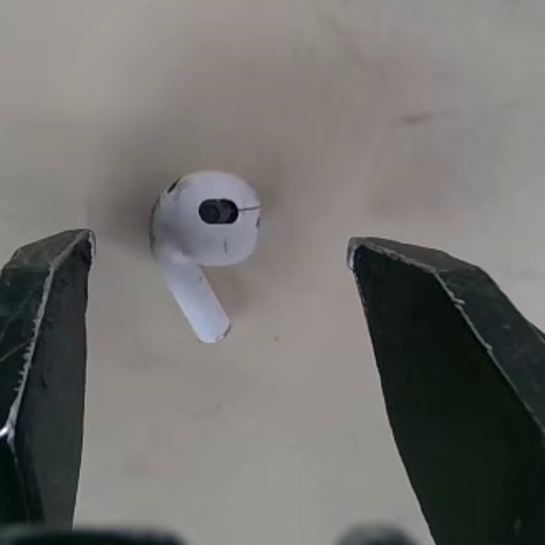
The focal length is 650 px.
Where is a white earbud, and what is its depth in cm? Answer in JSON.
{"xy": [206, 216], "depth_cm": 10.7}
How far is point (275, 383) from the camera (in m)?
0.117
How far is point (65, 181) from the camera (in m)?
0.106
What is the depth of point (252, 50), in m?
0.102
